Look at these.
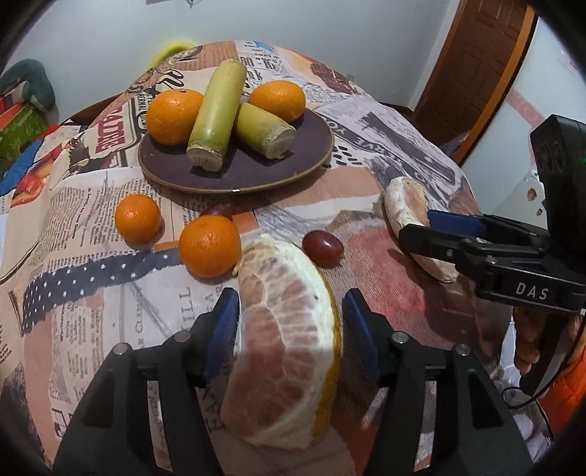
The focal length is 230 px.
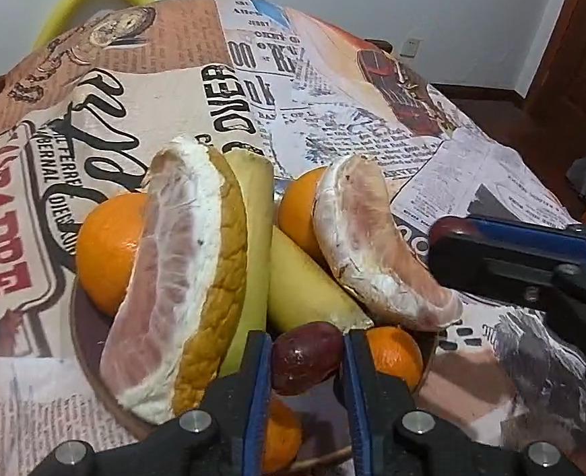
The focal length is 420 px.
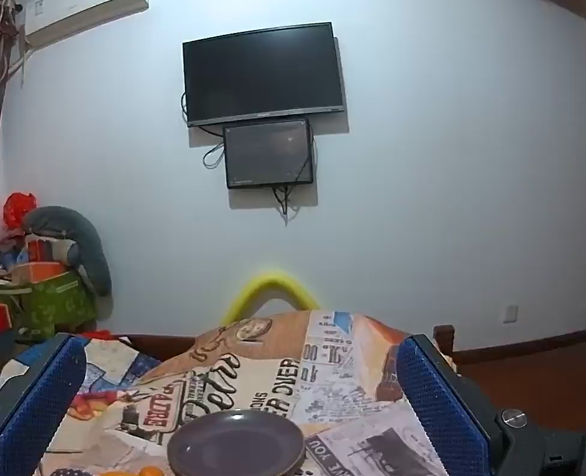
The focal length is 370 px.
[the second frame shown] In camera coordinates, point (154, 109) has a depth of 36.9 cm.
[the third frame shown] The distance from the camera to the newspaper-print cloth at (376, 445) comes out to 47.4 cm.
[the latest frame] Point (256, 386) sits 67.9 cm from the camera.
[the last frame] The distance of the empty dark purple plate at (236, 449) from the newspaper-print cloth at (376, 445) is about 20.4 cm.
